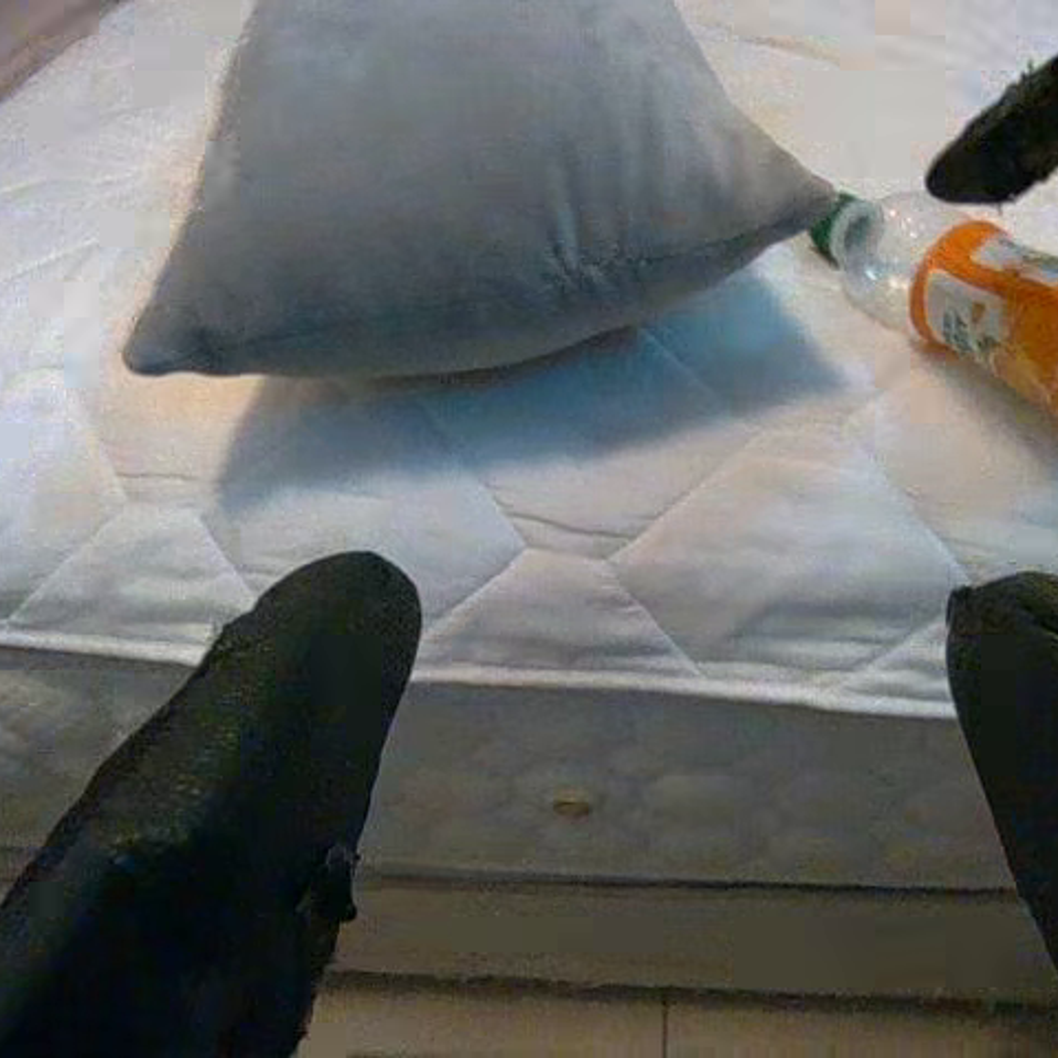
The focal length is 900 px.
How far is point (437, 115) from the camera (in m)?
0.306
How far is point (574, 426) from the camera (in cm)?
38.5
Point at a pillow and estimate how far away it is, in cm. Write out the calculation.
Position in the image: (452, 186)
Edges: (197, 188), (827, 188)
Size in pixels = 827 - 197 = 630 px
Real size ≈ 23.0 cm
Depth = focal length × real size / size in pixels = 900 × 23.0 / 630 = 32.9 cm
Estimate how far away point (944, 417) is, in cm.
36.9
